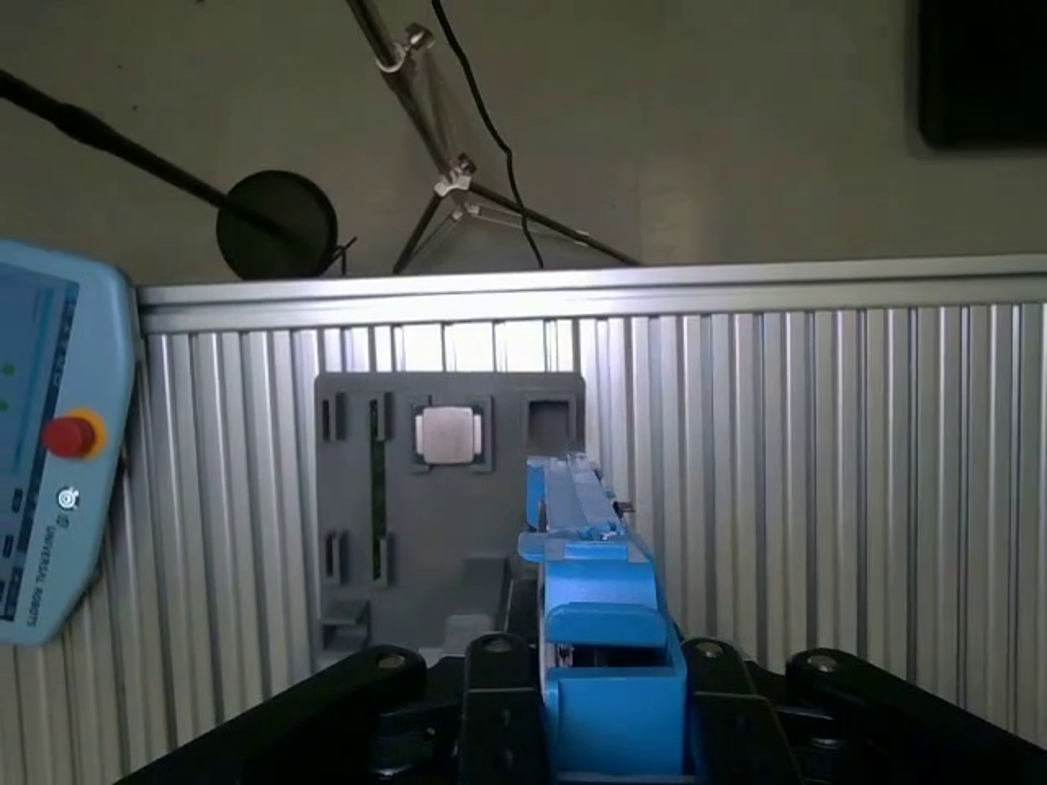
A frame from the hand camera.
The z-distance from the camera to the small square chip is forty-eight centimetres.
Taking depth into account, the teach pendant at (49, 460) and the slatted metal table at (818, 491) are fifty-seven centimetres apart.
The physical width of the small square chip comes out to five centimetres.
